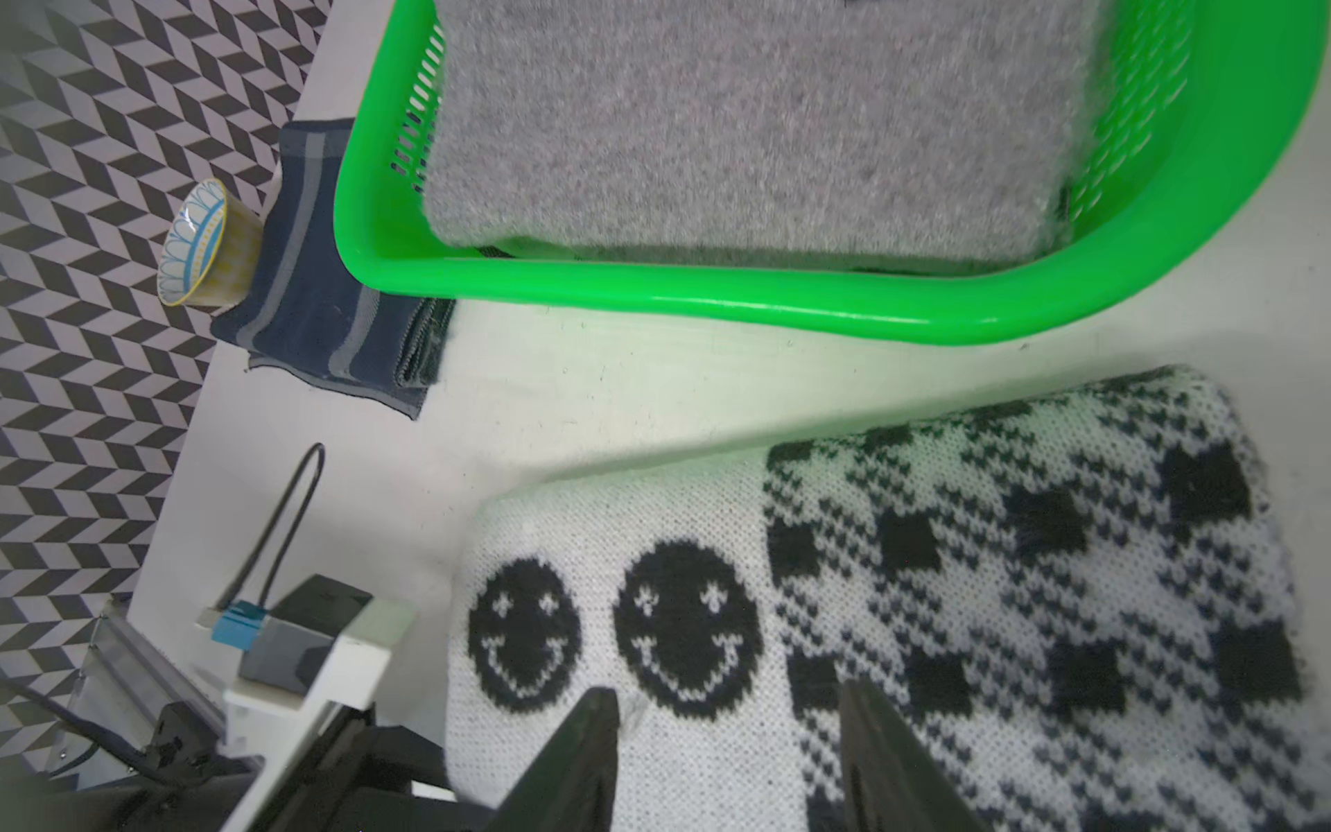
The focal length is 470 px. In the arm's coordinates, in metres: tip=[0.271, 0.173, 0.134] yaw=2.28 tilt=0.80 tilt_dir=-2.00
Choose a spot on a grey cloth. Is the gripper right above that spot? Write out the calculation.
Grey cloth: at (667, 125)
Spot straight below the gripper: (785, 627)
Error right in the image ≈ -0.030 m
Error up in the image ≈ 0.184 m
Image right, in the arm's axes = (cos(yaw), sin(yaw)) = (cos(2.28), sin(2.28)) = (-0.651, 0.759)
Image up, in the arm's axes = (-sin(yaw), cos(yaw)) = (-0.759, -0.651)
Move = error right × image right + error up × image up = -0.030 × (-0.651, 0.759) + 0.184 × (-0.759, -0.651) = (-0.120, -0.143) m
Goal = tip + move = (0.271, 0.173) + (-0.120, -0.143) = (0.151, 0.030) m
Distance to move = √((-0.120)² + (-0.143)²) = 0.187 m
Lined up (within 0.02 m)? 0.187 ≥ 0.02, so no
